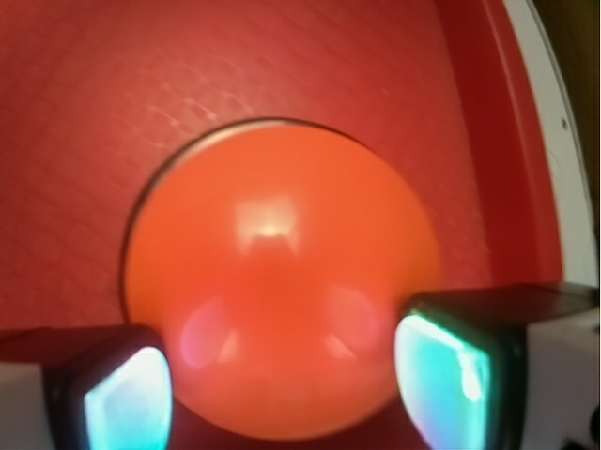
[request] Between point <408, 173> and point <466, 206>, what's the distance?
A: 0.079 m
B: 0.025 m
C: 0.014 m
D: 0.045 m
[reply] B
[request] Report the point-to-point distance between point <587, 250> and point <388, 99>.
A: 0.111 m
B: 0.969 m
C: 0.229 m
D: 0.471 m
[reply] A
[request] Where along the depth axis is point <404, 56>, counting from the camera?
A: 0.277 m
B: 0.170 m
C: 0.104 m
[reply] C
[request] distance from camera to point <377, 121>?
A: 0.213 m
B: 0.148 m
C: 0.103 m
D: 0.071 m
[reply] C
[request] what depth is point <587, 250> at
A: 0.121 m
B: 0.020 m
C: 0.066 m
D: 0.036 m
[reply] A
